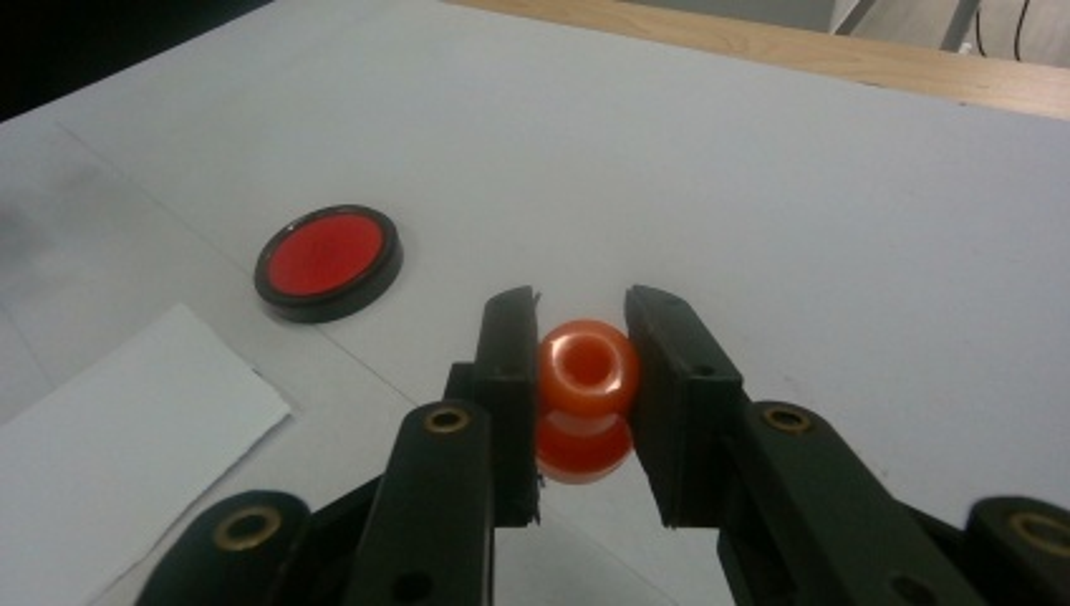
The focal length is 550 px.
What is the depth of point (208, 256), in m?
0.290
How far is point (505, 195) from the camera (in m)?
0.284
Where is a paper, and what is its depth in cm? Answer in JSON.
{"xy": [119, 448], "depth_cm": 21.3}
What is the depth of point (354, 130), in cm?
35.6
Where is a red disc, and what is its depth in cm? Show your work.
Position in the image: (329, 251)
Endpoints: (267, 275), (383, 232)
Span in the image = sqrt((383 - 267)^2 + (275 - 232)^2) = 124 px
Physical span: about 5.6 cm
Distance from the camera = focal length * physical span / span in the image = 550 * 5.6 / 124 = 24.8 cm
